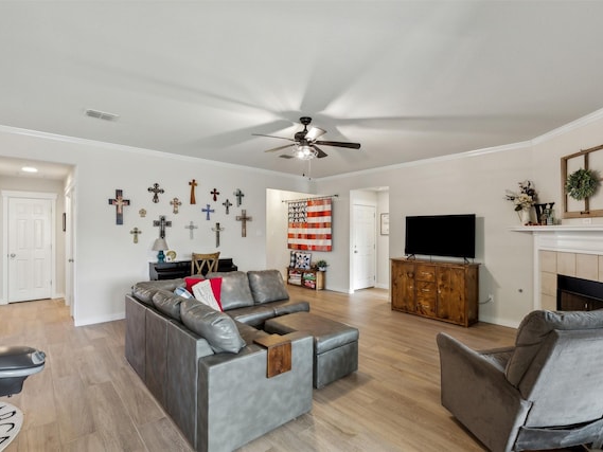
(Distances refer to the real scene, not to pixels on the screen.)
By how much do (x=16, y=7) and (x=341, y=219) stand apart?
5.77 metres

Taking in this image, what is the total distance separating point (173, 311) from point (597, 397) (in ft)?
9.28

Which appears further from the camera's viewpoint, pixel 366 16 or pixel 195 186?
pixel 195 186

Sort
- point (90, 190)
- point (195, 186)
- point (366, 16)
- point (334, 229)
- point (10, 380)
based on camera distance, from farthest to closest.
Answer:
point (334, 229)
point (195, 186)
point (90, 190)
point (366, 16)
point (10, 380)

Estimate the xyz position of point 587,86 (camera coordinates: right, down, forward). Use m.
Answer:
(2.52, -1.23, 2.60)

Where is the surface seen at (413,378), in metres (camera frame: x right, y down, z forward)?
(1.08, 1.46, 2.90)

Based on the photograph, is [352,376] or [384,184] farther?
[384,184]

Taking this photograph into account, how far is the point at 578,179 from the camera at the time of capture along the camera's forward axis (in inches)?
132

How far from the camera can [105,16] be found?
6.31 feet

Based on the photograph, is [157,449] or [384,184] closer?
[157,449]

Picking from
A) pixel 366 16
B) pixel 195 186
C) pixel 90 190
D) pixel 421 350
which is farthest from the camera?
pixel 195 186

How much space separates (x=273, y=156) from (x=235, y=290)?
2535 mm

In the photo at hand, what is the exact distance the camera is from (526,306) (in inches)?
167

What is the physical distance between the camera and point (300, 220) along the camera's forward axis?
25.7 feet

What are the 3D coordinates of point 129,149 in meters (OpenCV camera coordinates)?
(-2.68, -1.20, 4.97)

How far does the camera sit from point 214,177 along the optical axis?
5910 millimetres

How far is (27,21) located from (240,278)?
2.94m

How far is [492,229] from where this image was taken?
4594 mm

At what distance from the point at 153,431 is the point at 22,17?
2.80m

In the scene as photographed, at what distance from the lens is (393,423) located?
7.35ft

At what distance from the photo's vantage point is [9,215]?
19.8 ft

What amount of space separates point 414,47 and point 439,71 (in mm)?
423

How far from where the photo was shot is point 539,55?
2162 millimetres
